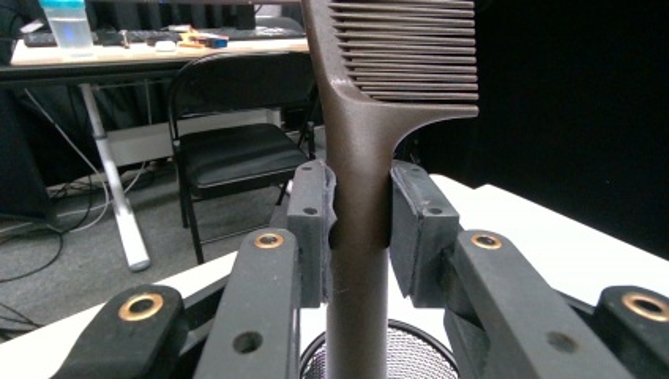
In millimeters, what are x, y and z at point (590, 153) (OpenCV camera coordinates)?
(690, -96, 915)

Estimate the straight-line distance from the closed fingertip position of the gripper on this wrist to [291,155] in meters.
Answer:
1.055

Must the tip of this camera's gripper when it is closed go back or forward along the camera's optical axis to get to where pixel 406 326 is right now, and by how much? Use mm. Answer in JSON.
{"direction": "forward", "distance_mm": 78}

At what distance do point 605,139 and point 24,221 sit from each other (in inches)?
80.95

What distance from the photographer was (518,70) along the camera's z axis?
1.010 meters

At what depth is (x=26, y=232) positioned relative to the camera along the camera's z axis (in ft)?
4.591

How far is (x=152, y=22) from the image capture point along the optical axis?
1524mm

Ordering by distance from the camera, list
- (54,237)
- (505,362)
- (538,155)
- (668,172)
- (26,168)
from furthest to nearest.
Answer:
(54,237) > (26,168) > (538,155) > (668,172) > (505,362)

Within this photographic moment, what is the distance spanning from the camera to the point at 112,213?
154.0 cm

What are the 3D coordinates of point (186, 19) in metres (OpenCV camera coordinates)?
(-0.691, -0.794, 1.590)

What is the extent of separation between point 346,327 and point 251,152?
109.1 centimetres

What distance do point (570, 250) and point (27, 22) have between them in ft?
5.817

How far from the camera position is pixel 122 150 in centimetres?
137.7

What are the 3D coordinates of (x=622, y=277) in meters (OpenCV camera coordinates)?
(0.321, 0.098, 0.378)

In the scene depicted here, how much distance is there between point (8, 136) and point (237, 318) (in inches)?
58.70

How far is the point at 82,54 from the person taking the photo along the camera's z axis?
2.789 feet

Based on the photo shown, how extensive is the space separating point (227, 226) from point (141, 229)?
36.9 cm

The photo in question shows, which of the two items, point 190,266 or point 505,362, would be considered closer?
point 505,362

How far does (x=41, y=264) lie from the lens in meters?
1.255

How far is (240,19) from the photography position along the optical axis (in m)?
1.502

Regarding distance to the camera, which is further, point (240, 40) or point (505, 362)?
point (240, 40)

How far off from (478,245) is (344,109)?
0.171 feet

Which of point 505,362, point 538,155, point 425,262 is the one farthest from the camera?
point 538,155

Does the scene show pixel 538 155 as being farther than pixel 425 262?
Yes

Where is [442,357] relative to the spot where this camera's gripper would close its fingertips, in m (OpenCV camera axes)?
(0.047, 0.081, 0.066)

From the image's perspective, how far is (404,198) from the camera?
0.088 metres

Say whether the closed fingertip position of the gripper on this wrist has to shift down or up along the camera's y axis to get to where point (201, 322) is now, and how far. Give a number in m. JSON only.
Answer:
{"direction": "down", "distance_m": 0.020}
